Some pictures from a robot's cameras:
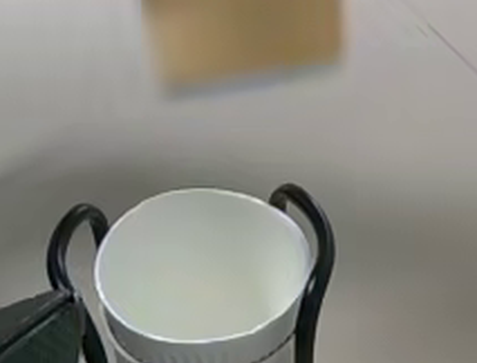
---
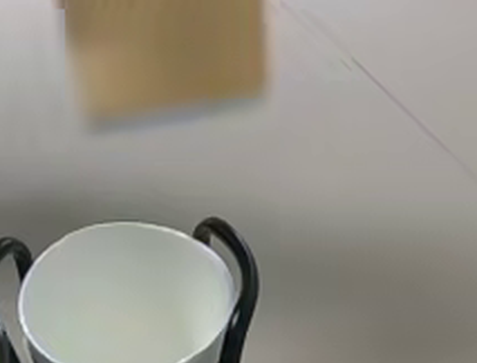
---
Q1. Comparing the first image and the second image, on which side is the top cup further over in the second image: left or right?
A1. left

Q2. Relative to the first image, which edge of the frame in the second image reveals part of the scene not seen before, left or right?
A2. right

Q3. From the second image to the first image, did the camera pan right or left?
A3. left

